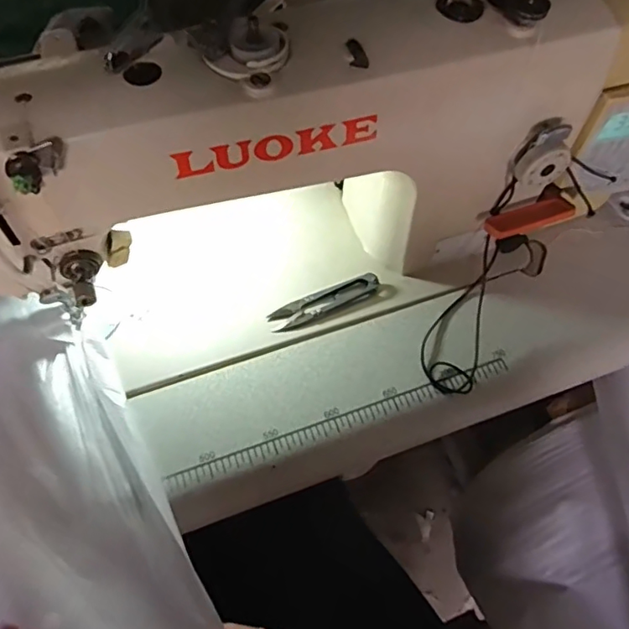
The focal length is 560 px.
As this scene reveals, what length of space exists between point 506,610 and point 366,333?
367 mm

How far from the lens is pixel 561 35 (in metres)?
0.34

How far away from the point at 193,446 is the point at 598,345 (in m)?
0.35

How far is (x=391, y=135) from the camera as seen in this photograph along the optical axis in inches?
14.22

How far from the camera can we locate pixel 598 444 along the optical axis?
24.88 inches

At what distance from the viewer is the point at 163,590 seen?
1.248 feet

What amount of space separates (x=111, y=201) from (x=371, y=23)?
0.19 metres

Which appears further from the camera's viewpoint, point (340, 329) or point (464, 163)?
point (340, 329)

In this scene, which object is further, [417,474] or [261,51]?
[417,474]

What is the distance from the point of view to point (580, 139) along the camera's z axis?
0.42 m

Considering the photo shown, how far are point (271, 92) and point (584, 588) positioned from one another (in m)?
0.60

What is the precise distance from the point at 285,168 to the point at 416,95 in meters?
0.09

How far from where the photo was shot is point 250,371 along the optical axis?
1.532ft

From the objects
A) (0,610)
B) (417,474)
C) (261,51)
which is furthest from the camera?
(417,474)

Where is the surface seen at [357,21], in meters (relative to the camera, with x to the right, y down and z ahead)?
(0.027, -0.179, 0.337)

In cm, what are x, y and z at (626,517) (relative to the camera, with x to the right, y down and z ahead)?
(32.4, 21.0, 58.1)

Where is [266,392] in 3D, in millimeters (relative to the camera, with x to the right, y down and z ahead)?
(-39, 64, 458)

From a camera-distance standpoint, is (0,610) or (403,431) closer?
(0,610)

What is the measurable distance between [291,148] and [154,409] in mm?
234

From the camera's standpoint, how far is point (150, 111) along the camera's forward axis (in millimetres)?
310

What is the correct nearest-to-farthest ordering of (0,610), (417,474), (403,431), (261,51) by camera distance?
1. (261,51)
2. (0,610)
3. (403,431)
4. (417,474)

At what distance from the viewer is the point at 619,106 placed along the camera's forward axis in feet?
1.30

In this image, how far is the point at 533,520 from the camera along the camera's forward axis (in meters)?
0.62
